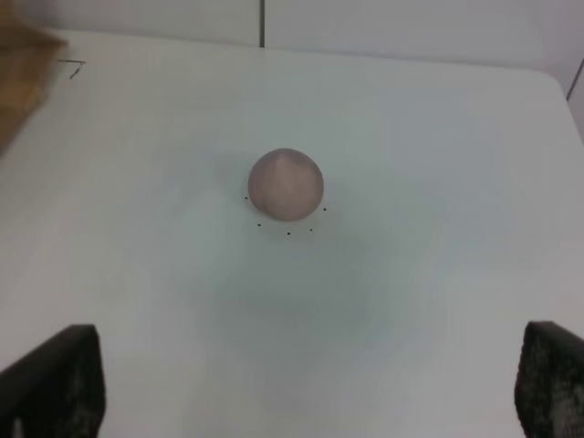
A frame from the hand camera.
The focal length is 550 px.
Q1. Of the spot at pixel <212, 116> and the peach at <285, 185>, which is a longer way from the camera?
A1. spot at pixel <212, 116>

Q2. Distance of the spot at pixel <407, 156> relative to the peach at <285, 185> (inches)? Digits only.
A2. 6.9

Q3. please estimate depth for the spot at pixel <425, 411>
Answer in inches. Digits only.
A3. 15.8

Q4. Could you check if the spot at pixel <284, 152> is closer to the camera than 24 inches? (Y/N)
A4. Y

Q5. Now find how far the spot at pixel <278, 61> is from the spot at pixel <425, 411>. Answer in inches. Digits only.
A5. 18.7

